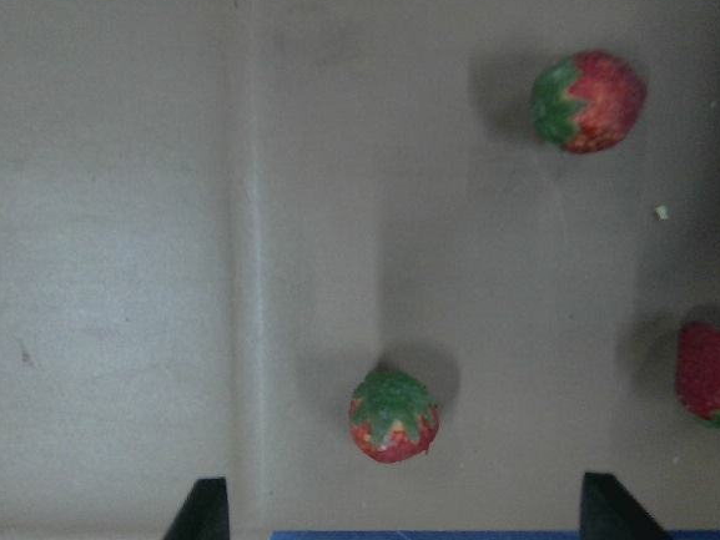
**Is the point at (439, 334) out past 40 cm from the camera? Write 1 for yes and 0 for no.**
0

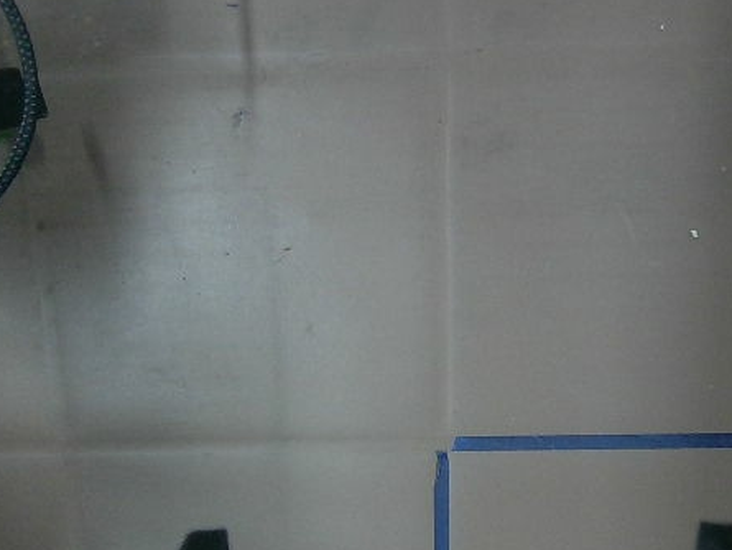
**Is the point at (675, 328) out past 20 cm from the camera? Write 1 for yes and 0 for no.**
1

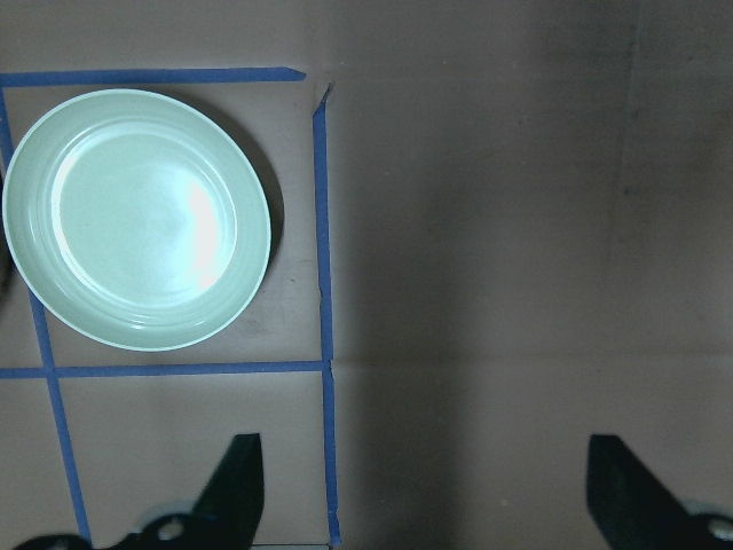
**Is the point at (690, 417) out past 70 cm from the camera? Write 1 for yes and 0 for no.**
0

